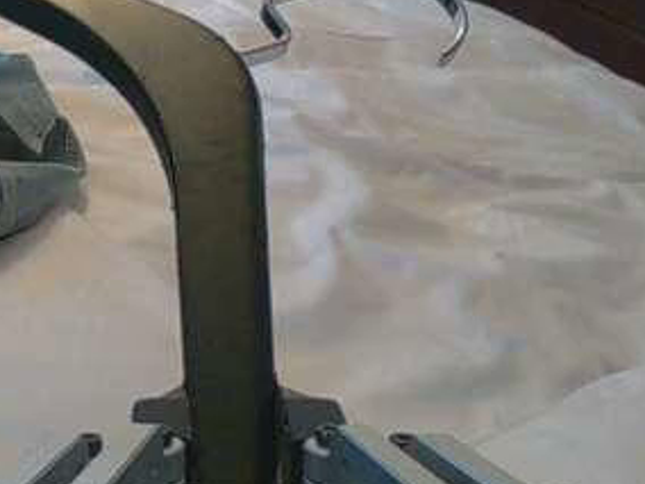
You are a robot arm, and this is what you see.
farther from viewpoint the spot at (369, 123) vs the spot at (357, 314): spot at (369, 123)
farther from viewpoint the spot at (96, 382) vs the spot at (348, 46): spot at (348, 46)
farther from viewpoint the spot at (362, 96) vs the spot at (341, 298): spot at (362, 96)
